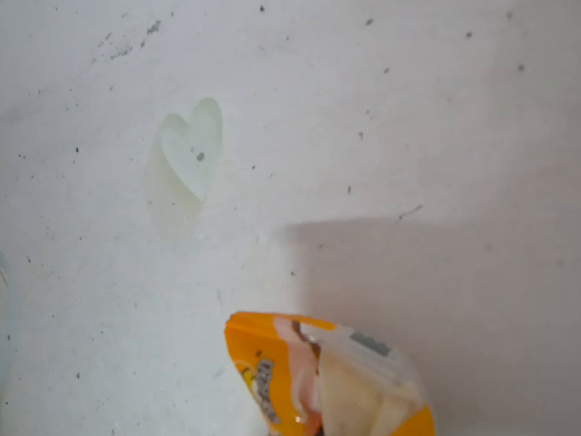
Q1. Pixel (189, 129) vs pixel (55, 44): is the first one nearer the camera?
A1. Yes.

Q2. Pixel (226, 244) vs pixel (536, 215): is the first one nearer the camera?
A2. No.

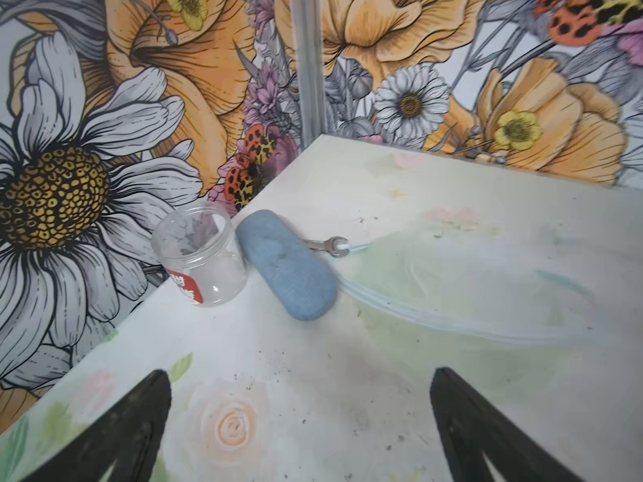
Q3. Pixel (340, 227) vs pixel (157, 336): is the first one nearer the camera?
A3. No.

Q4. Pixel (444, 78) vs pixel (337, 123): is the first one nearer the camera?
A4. Yes.

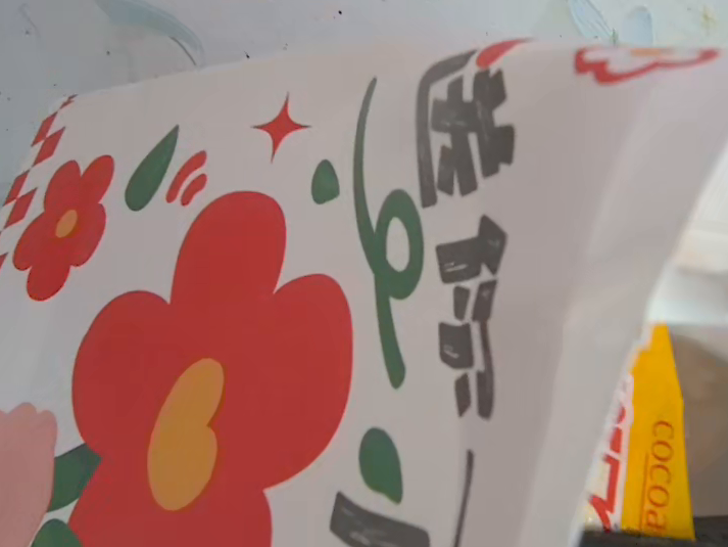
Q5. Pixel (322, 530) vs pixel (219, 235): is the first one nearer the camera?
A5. Yes.

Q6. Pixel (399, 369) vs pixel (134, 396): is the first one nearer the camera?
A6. Yes.

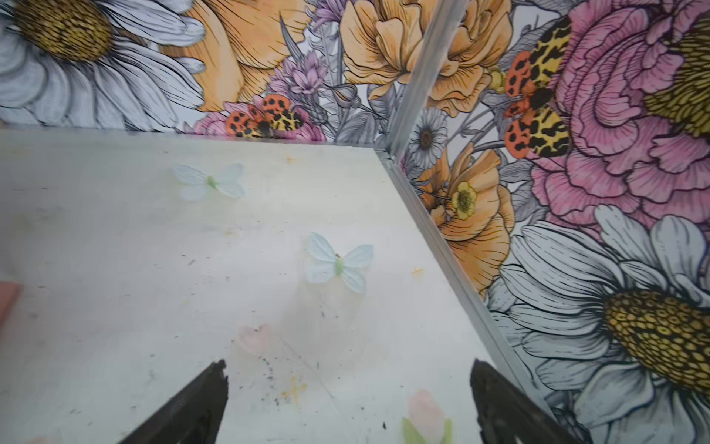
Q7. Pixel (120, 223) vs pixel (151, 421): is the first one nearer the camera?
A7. No.

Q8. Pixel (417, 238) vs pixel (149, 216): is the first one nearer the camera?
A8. No.

